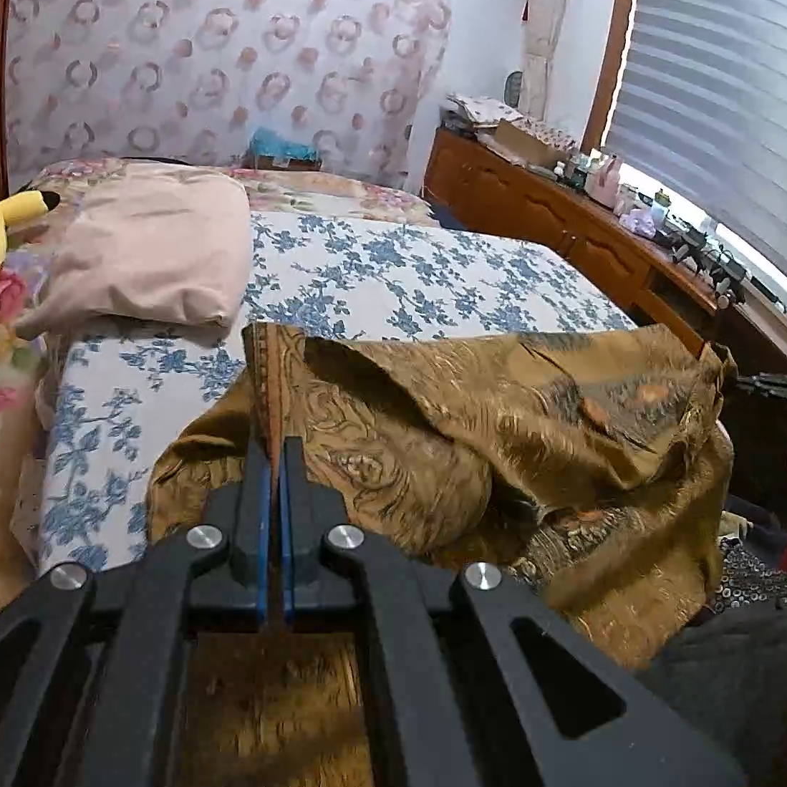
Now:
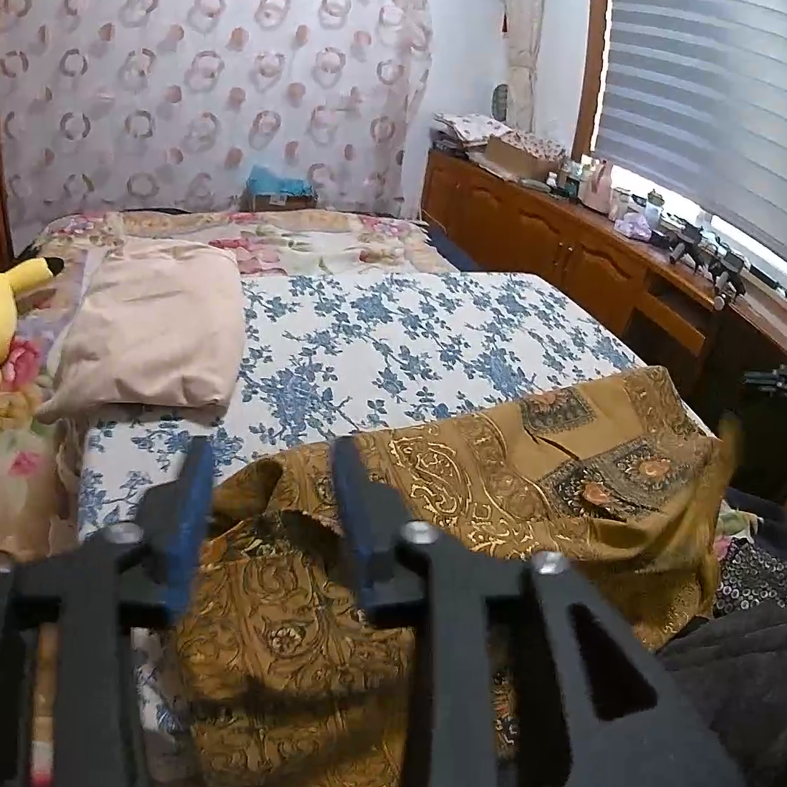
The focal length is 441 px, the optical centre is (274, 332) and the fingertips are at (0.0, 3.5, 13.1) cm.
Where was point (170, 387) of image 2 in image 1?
[169, 300]
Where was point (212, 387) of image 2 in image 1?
[215, 303]
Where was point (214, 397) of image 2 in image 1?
[217, 314]
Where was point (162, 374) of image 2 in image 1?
[160, 286]
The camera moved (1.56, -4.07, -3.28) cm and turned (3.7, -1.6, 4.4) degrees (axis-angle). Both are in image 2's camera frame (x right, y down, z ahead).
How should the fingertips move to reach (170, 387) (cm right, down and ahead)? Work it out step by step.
Same point in image 1: (169, 300)
Lens distortion: small
Without the rotation = (169, 300) rotated by (-3.7, 1.6, -4.4) degrees = (181, 336)
Parallax in y = 336 - 387 = -51 px
Pixels from centre = 336 - 332 = 4 px
Depth = (focal length * move down - pixels from centre * move ahead) / parallax = (441 * (-4.07) - 4 * (-3.28)) / (-51) = (-1794.87 - (-13.12)) / (-51) = -1781.75 / (-51) = 34.9 cm
Right of the camera ≈ -8.4 cm
Down from the camera ≈ 4.4 cm
From the fingertips = (right, down, depth) - fingertips = (-8.4, 4.4, 34.9) - (0.0, 3.5, 13.1) = (-8.4, 0.9, 21.8) cm
Would closing now pinch that exact spot? no
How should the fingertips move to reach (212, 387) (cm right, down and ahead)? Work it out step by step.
Same point in image 1: (215, 303)
Lens distortion: small
Without the rotation = (215, 303) rotated by (-3.7, 1.6, -4.4) degrees = (227, 336)
Parallax in y = 336 - 387 = -51 px
Pixels from centre = 336 - 332 = 4 px
Depth = (focal length * move down - pixels from centre * move ahead) / parallax = (441 * (-4.07) - 4 * (-3.28)) / (-51) = (-1794.87 - (-13.12)) / (-51) = -1781.75 / (-51) = 34.9 cm
Right of the camera = (x - centre x) * depth / focal length = (212 - 274) * 34.9 / 441 = -4.9 cm
Down from the camera = (y - centre y) * depth / focal length = (387 - 332) * 34.9 / 441 = 4.4 cm
From the fingertips = (right, down, depth) - fingertips = (-4.9, 4.4, 34.9) - (0.0, 3.5, 13.1) = (-4.9, 0.9, 21.8) cm
Would closing now pinch that exact spot? no
